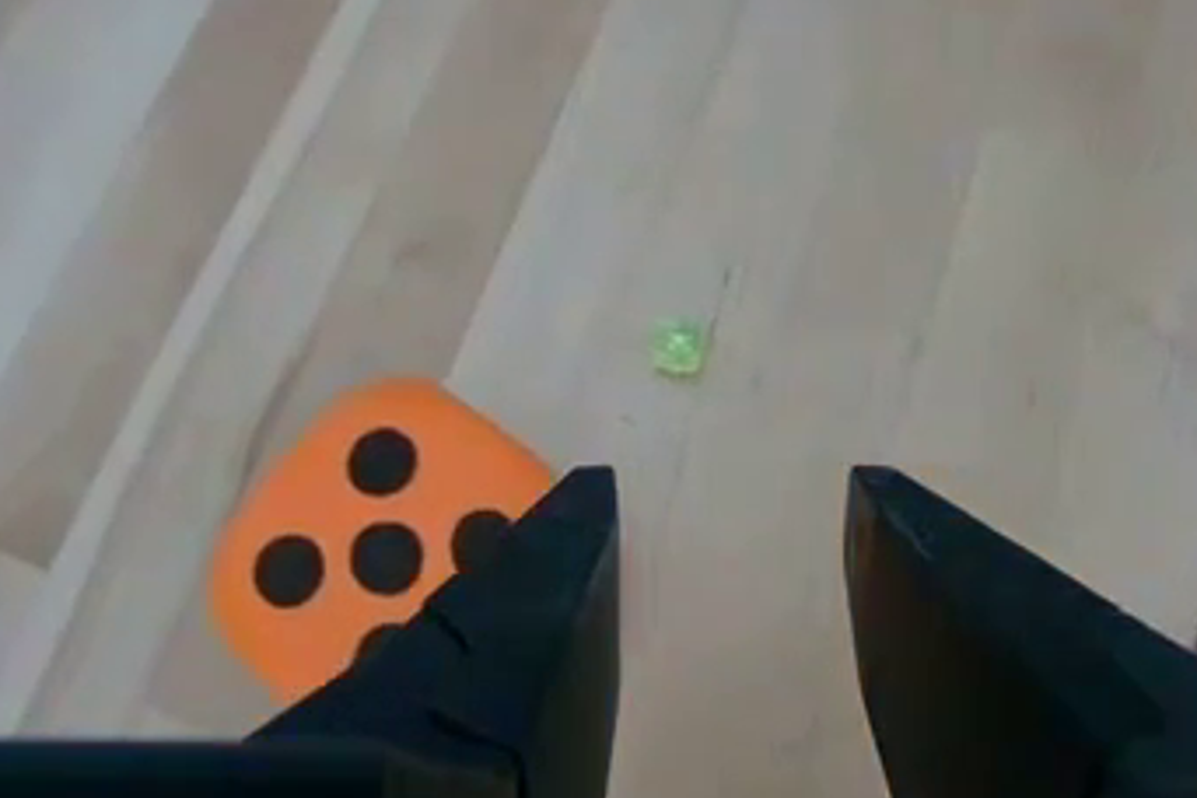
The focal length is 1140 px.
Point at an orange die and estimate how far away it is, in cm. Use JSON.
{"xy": [400, 488], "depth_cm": 27.7}
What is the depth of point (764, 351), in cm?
36.3
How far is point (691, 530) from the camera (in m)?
0.34
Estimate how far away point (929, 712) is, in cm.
8.6
